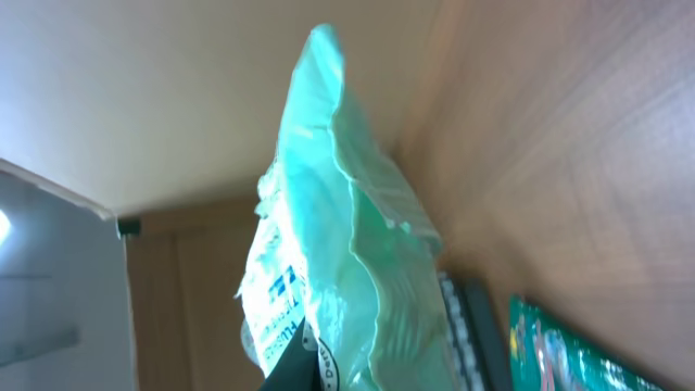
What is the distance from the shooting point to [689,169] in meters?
0.20

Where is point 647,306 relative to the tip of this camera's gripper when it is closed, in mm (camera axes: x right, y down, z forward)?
(217, 46, 154)

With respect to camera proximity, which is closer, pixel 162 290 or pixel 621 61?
pixel 621 61

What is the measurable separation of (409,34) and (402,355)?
0.55 metres

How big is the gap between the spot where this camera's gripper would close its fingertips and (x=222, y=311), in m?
0.93

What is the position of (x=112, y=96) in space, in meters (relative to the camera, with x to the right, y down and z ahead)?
(-0.346, -0.146, 0.521)

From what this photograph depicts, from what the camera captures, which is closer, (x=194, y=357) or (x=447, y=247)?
(x=447, y=247)

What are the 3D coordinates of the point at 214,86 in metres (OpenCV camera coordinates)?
(-0.203, -0.169, 0.550)

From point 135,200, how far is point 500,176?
0.88 metres

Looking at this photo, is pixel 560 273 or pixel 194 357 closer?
pixel 560 273

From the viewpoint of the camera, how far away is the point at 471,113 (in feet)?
1.51

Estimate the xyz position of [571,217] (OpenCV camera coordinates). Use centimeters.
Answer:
(20.2, 2.1, 31.0)

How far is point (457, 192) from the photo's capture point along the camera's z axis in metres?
0.56

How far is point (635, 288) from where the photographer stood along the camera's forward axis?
257mm

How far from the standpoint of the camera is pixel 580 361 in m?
0.30

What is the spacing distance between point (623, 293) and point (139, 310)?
1027 mm

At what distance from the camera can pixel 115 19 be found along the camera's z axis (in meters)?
0.40

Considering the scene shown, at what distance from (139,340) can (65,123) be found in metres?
0.61

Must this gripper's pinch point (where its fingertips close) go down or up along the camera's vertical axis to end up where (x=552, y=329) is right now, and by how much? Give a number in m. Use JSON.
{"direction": "down", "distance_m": 0.098}

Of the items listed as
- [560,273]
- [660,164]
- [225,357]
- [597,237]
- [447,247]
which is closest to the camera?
[660,164]

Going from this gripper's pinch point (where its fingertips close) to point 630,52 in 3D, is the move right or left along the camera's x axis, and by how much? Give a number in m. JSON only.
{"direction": "right", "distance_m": 0.186}

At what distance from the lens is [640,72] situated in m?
0.22

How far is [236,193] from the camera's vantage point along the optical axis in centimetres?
99.0

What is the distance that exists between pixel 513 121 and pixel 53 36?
20.70 inches

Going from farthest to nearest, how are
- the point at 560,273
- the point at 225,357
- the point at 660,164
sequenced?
the point at 225,357
the point at 560,273
the point at 660,164

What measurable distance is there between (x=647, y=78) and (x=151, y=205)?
104.0cm

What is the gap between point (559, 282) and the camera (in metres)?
0.34
